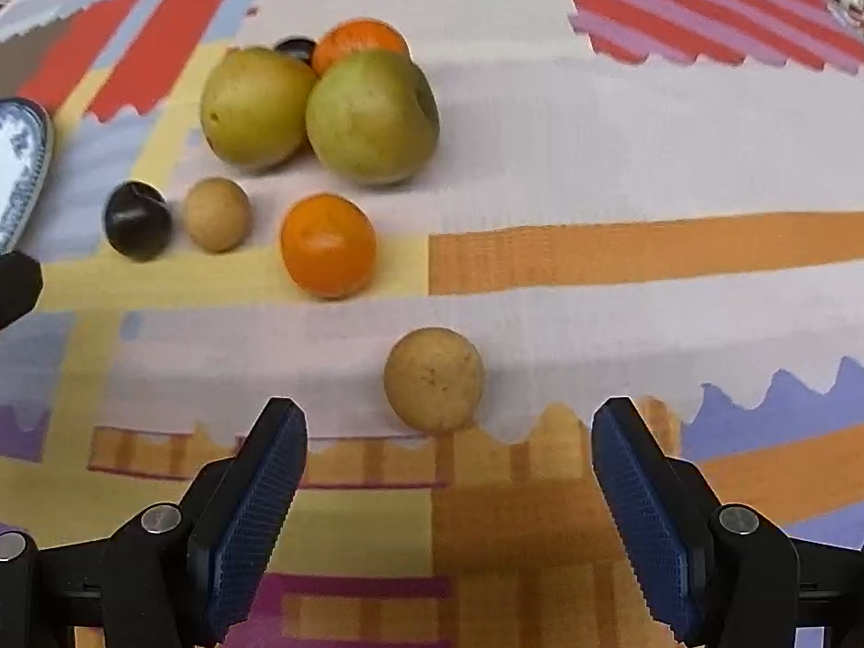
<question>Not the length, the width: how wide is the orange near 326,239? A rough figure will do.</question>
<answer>3 cm</answer>
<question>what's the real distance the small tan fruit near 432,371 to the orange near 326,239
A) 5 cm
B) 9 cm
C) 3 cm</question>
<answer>A) 5 cm</answer>
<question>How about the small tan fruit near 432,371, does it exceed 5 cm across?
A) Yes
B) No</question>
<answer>B) No</answer>
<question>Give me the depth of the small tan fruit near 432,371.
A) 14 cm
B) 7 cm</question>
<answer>A) 14 cm</answer>
